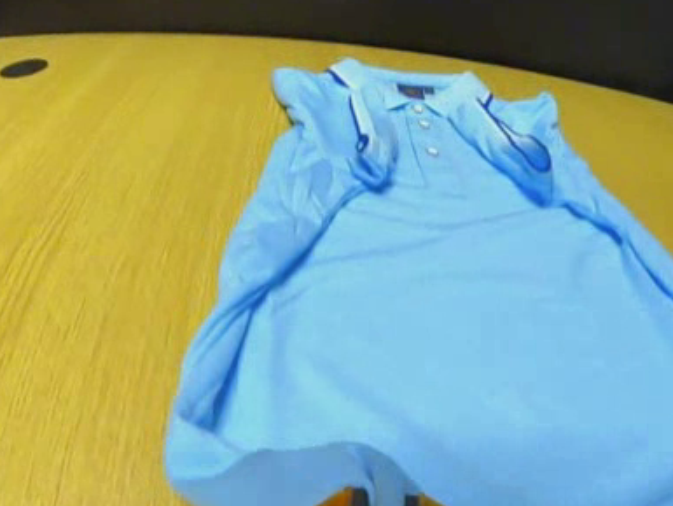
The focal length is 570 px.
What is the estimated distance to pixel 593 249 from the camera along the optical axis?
0.34m

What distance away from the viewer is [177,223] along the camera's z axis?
12.69 inches

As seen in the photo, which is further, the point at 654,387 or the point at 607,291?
the point at 607,291

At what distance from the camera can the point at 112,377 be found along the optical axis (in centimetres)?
23.0

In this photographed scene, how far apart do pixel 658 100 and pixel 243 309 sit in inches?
26.57

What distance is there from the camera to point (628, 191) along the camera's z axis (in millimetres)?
423

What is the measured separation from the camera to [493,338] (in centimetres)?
27.0

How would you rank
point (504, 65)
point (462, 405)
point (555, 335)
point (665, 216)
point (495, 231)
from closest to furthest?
point (462, 405) < point (555, 335) < point (495, 231) < point (665, 216) < point (504, 65)

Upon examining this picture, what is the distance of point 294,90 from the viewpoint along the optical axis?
457 mm

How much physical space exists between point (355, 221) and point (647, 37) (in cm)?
54.5

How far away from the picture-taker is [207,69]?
524mm

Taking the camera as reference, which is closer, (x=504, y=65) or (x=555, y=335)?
(x=555, y=335)

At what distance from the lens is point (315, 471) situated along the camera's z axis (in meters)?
0.16

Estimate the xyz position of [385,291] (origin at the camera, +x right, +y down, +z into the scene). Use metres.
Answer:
(0.025, 0.023, 0.290)

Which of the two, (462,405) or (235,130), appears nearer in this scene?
(462,405)

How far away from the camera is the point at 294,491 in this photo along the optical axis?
0.16m

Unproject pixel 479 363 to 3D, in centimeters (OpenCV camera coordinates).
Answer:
(6.8, 6.0, 25.7)

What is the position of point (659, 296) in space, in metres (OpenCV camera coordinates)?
(0.202, 0.030, 0.307)

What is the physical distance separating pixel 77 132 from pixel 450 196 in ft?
0.96

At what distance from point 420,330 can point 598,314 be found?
0.11 metres

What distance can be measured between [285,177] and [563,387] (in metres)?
0.22

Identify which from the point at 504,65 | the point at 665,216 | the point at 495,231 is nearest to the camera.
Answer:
the point at 495,231

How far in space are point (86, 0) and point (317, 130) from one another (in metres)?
0.40
